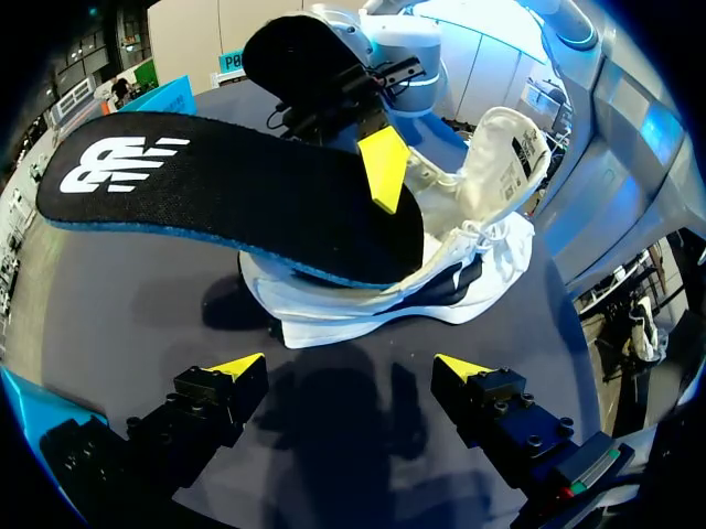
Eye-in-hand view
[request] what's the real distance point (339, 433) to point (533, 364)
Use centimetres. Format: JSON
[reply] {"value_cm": 21.6}
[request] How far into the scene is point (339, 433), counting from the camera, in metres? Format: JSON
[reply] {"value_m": 0.154}
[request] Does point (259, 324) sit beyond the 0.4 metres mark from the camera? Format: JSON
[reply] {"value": false}
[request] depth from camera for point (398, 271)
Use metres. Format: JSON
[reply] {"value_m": 0.115}
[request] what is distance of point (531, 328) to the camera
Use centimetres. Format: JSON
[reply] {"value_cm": 20.6}
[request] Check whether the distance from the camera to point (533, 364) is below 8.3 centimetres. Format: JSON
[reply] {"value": false}
